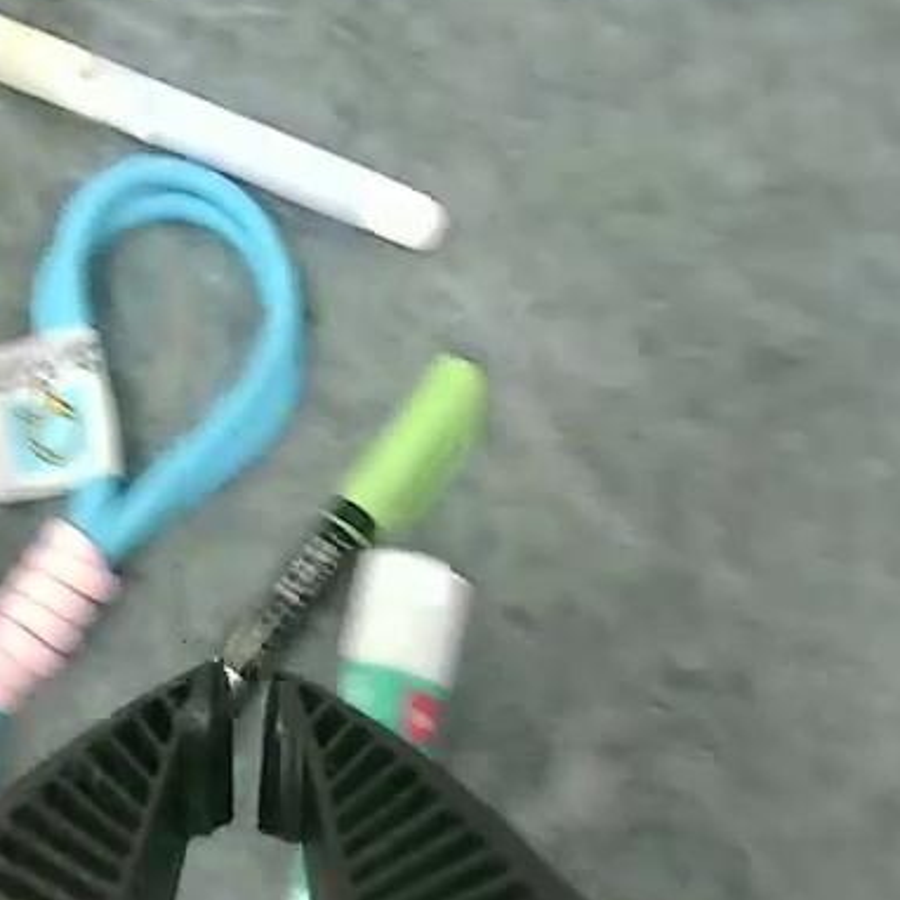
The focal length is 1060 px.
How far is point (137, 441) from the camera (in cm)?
21.8
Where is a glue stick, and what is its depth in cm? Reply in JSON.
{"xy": [406, 606], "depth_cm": 20.3}
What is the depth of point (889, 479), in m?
0.24
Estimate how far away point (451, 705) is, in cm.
21.5
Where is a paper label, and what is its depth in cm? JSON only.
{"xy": [34, 394], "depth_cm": 21.5}
